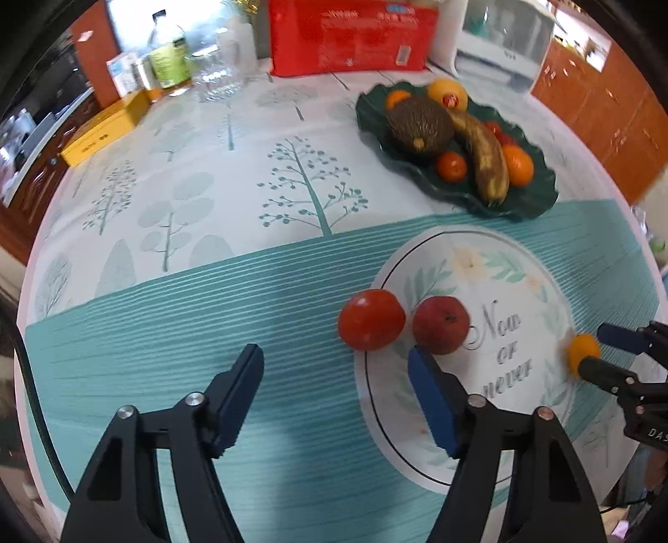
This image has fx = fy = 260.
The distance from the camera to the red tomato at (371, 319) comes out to 12.8cm.
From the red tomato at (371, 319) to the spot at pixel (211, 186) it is 18.2cm.
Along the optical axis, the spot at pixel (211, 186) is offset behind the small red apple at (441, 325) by 7.4cm.
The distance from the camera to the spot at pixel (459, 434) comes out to 6.2cm.
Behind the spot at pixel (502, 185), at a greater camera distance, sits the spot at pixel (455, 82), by 5.4cm.
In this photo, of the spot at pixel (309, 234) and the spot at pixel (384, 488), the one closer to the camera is the spot at pixel (384, 488).
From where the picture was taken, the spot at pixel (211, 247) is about 17.5cm away.
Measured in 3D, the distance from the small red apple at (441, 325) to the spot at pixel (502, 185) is 13.4cm.
